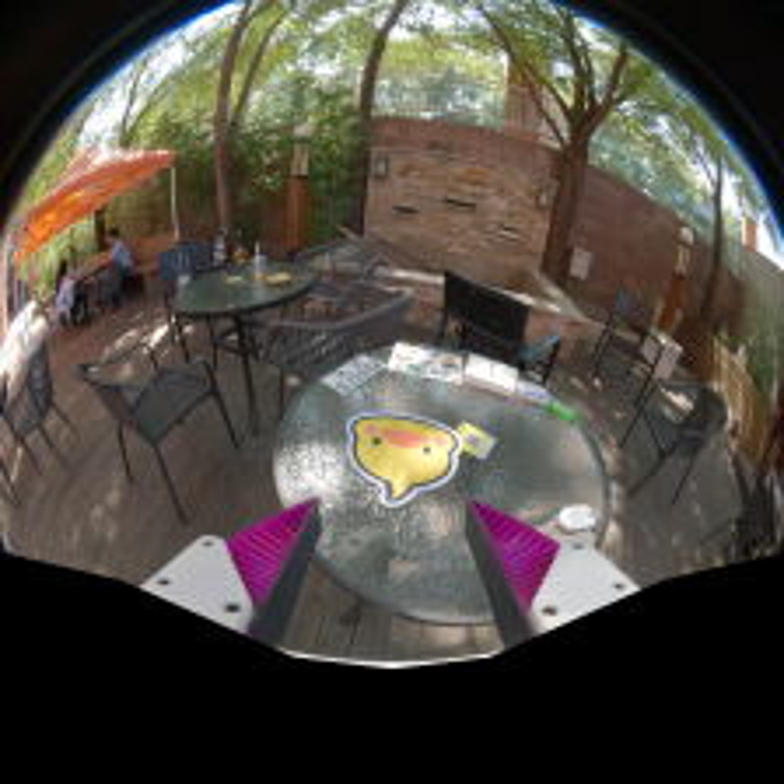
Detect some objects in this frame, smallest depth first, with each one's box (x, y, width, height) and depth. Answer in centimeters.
1. round glass table: [273, 371, 336, 252], 42.2 cm
2. yellow chick sticker: [346, 413, 116, 95], 59.4 cm
3. small yellow card: [455, 424, 42, 34], 64.6 cm
4. black metal chair: [74, 343, 164, 179], 100.0 cm
5. gray wicker chair: [266, 280, 147, 133], 103.4 cm
6. round glass table: [175, 262, 140, 176], 124.4 cm
7. black metal chair: [438, 270, 126, 115], 128.7 cm
8. black metal chair: [158, 238, 59, 130], 181.7 cm
9. wooden lamp post: [287, 122, 28, 140], 266.9 cm
10. black metal chair: [592, 290, 70, 116], 318.1 cm

